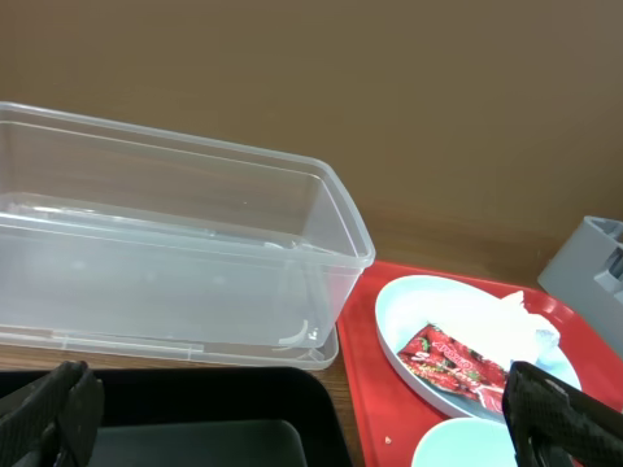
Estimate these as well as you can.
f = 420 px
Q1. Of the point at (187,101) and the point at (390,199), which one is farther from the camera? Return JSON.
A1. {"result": "point at (390,199)"}

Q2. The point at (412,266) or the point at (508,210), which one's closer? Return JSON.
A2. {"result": "point at (412,266)"}

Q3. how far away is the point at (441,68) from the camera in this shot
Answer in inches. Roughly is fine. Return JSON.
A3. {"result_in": 23}

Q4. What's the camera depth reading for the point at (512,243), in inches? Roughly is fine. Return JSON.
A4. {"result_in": 26}

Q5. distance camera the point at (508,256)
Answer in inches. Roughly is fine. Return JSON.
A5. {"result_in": 24}

